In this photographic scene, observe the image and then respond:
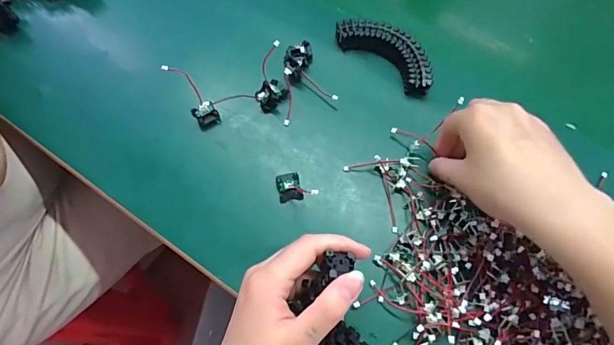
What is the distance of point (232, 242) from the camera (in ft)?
1.148

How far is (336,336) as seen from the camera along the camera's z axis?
268 millimetres

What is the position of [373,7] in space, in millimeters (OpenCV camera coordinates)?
(77, -191, 469)

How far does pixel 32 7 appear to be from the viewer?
44.2 centimetres

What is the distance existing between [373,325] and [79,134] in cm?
32.3

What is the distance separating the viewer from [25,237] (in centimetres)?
46.5

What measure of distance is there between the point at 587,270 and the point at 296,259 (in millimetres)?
172

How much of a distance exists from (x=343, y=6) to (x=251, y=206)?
25.2cm

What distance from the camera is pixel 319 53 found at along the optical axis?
1.376 ft

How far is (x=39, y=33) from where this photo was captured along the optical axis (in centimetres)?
43.7

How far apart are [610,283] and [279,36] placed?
0.346 metres

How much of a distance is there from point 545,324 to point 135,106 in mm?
400

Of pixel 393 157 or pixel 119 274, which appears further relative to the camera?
pixel 119 274

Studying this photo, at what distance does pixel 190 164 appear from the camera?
37.9 cm

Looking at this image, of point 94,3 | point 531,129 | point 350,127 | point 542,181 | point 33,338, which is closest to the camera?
point 542,181

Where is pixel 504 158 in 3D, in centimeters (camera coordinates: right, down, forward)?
(12.7, -0.9, 26.0)

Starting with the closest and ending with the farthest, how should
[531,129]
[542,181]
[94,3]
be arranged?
[542,181]
[531,129]
[94,3]

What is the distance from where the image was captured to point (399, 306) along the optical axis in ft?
1.049

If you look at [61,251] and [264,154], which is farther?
[61,251]

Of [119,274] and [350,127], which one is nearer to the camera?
[350,127]

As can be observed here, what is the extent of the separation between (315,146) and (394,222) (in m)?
0.100

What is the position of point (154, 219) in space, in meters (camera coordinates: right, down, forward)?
(-0.135, 0.042, 0.358)

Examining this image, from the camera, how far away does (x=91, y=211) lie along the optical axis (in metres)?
0.514
